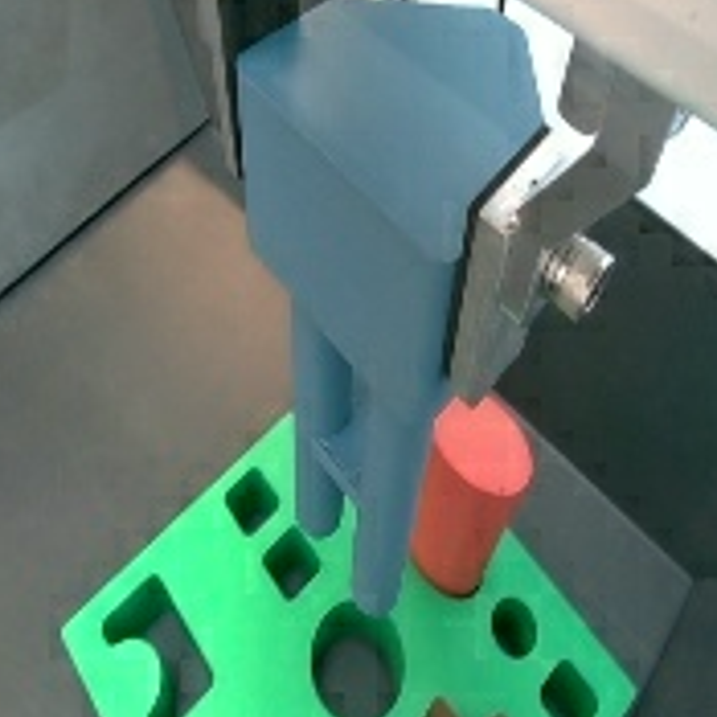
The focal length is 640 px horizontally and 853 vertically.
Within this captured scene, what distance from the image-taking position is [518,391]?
0.480m

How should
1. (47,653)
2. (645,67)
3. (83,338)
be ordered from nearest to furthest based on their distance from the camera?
1. (645,67)
2. (47,653)
3. (83,338)

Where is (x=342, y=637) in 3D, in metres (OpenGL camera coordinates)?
(-0.011, -0.132, -0.401)

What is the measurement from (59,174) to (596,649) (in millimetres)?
479

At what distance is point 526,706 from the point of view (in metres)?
0.349

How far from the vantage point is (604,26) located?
7.2 cm

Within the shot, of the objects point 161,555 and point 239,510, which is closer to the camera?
point 161,555

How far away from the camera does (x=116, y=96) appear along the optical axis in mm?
548

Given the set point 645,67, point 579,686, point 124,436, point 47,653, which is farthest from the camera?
point 124,436

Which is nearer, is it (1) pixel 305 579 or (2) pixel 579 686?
(2) pixel 579 686

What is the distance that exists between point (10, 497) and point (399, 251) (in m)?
0.406

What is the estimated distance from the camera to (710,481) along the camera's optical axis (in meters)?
0.403

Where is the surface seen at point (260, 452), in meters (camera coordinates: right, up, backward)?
(-0.062, -0.045, -0.402)

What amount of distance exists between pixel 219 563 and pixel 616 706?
0.756 ft

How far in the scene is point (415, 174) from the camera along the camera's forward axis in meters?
0.125

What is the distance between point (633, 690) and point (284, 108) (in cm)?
33.1

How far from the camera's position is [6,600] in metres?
0.402

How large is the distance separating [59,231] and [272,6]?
17.45 inches

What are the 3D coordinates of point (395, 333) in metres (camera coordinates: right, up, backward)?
(0.008, 0.004, -0.137)

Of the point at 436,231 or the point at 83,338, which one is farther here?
the point at 83,338

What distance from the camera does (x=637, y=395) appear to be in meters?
0.417

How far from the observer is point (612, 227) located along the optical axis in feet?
1.256

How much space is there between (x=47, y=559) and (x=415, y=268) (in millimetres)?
384
